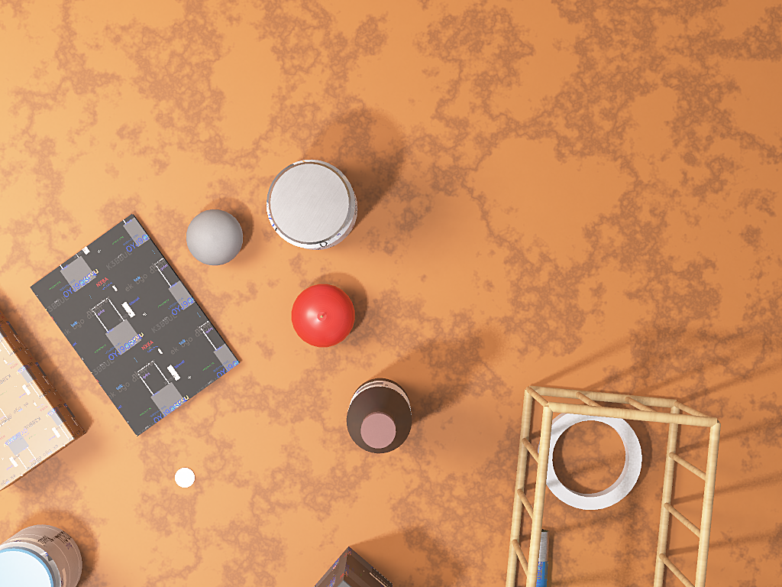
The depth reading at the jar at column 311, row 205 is 1.46 m.
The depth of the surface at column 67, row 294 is 1.59 m.
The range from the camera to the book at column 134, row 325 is 1.59 m.
